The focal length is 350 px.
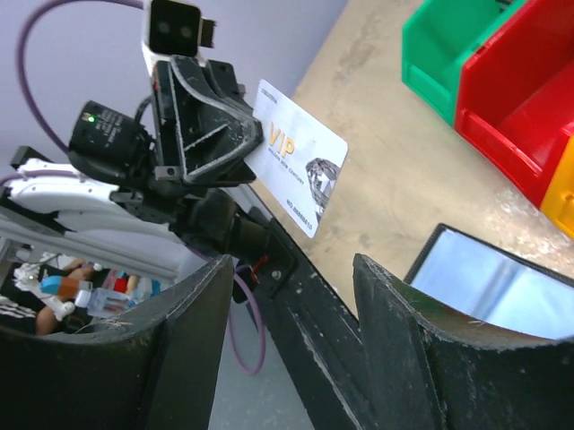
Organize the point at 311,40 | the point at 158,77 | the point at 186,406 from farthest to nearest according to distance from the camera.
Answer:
the point at 311,40 → the point at 158,77 → the point at 186,406

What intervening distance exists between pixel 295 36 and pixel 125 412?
2.547ft

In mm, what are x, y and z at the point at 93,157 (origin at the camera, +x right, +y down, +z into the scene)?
(-177, -56, 309)

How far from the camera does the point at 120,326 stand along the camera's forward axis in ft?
0.239

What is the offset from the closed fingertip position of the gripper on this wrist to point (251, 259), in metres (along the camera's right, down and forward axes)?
(-0.064, 0.041, 0.392)

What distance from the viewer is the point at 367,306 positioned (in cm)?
12.1

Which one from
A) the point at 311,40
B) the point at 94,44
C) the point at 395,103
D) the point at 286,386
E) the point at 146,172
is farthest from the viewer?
the point at 311,40

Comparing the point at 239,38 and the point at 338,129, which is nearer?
the point at 338,129

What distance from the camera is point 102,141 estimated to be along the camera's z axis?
30.6 centimetres

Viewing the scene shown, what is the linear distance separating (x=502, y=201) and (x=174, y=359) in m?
0.313

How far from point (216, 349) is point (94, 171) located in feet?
0.895

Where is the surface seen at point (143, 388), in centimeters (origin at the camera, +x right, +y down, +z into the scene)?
(-2.7, 3.0, 6.3)

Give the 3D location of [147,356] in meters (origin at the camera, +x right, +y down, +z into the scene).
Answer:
(-0.027, 0.025, 0.064)

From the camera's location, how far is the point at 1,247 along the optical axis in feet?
3.332

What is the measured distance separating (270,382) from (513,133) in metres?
0.385

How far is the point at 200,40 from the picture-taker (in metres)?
0.298

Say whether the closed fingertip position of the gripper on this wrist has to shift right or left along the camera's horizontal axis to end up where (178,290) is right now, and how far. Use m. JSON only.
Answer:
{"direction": "left", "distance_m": 0.032}

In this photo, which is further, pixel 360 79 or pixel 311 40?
pixel 311 40

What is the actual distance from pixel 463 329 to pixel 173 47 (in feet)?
0.998

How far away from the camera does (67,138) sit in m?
0.640

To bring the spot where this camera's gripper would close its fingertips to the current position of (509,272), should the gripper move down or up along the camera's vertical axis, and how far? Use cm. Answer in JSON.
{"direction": "down", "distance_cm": 2.3}

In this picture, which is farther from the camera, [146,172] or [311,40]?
[311,40]

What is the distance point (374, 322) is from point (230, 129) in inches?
6.35

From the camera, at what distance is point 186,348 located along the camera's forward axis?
0.280 feet

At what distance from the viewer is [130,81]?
64.1 centimetres

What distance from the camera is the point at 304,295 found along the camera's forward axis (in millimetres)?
459

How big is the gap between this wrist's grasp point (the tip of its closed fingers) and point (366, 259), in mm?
32
